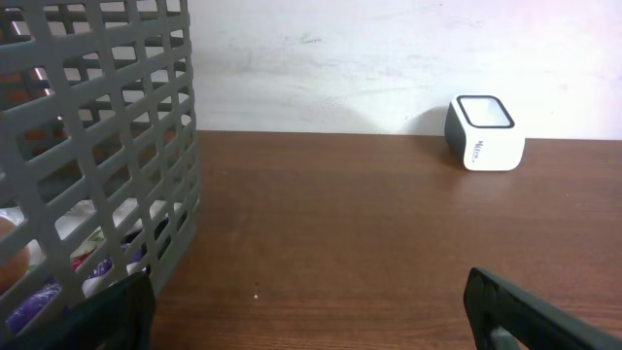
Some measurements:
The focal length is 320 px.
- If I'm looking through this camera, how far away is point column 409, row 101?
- Maybe 0.594m.
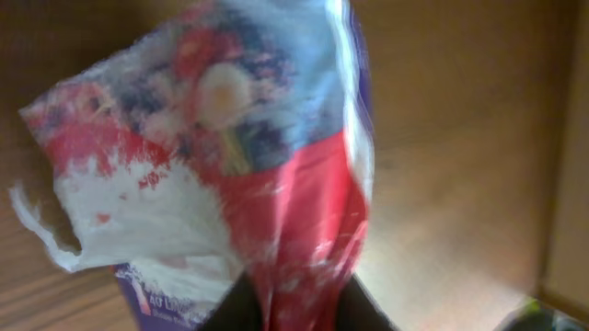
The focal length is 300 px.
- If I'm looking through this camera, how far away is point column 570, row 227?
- Maybe 0.502m.
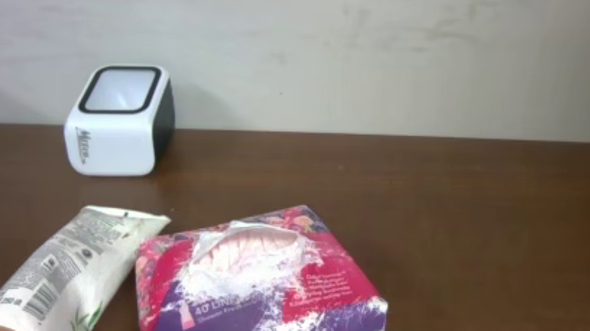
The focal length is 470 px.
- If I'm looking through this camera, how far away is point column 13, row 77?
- Maybe 0.655m.
